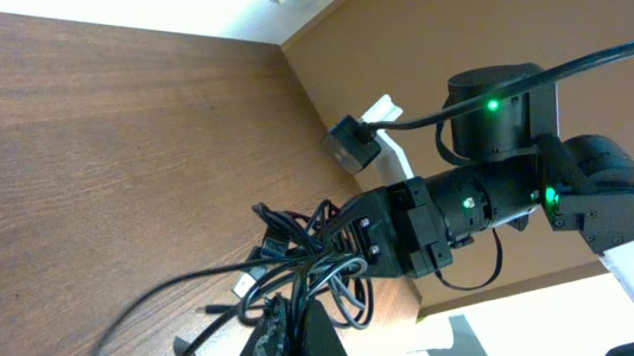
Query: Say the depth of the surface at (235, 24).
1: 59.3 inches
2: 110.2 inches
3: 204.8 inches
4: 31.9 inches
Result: 4: 31.9 inches
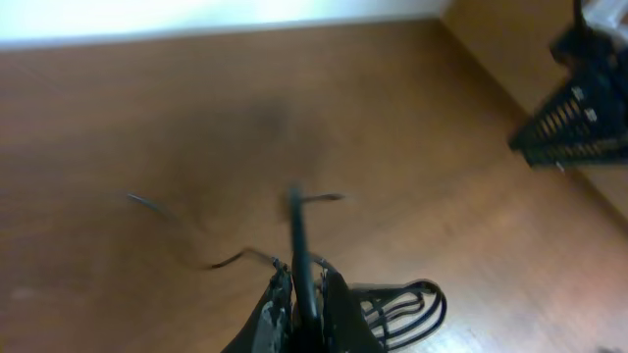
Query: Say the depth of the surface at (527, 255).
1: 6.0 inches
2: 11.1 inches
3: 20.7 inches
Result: 3: 20.7 inches
